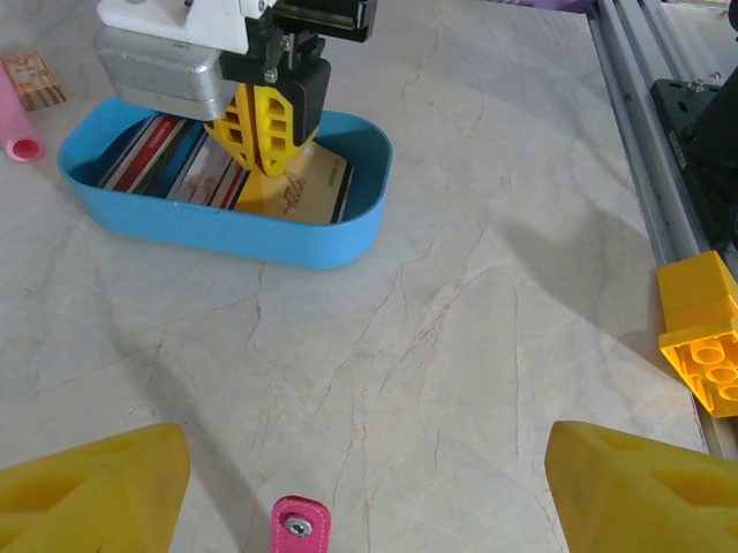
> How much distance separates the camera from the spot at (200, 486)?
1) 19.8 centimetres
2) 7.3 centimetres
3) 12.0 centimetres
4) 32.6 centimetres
1)
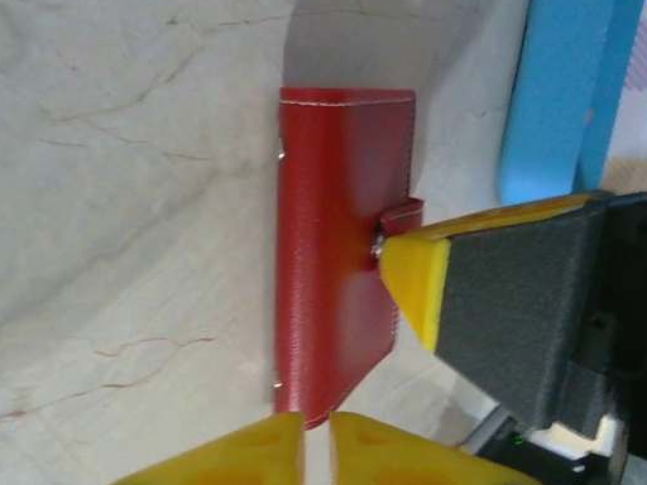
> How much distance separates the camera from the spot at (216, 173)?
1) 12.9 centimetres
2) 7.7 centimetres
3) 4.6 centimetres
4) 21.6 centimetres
1)
